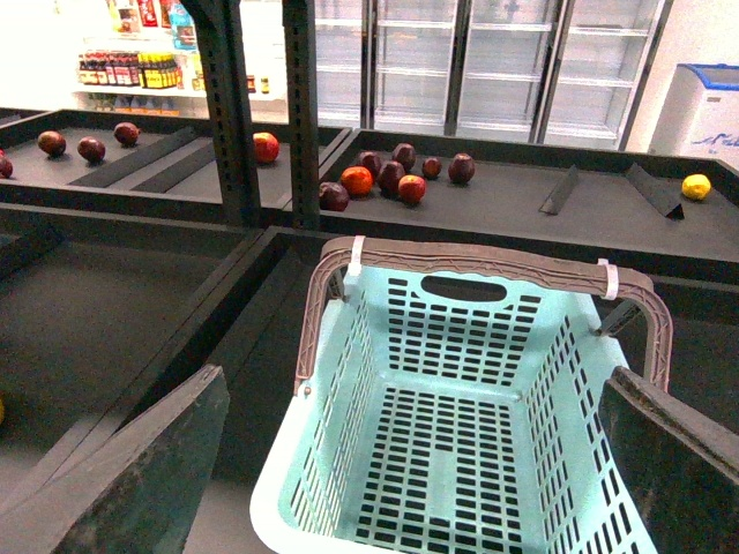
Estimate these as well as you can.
viewer distance to the spot at pixel [445, 391] = 0.643 m
distance from camera to the basket at [346, 381] = 0.494 m
the spot at pixel [297, 60] distance from lens = 0.766 m
depth reading for the spot at pixel [519, 504] = 0.506 m
distance between the basket at [346, 381] and the spot at pixel [97, 154] = 1.397 m
